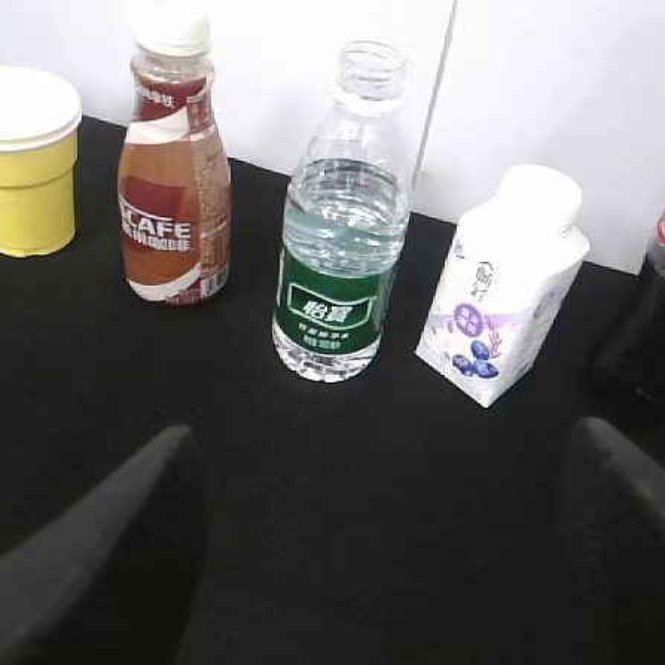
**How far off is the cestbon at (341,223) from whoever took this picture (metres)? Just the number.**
0.32

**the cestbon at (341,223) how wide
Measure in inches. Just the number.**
2

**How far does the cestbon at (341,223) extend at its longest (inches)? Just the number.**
7

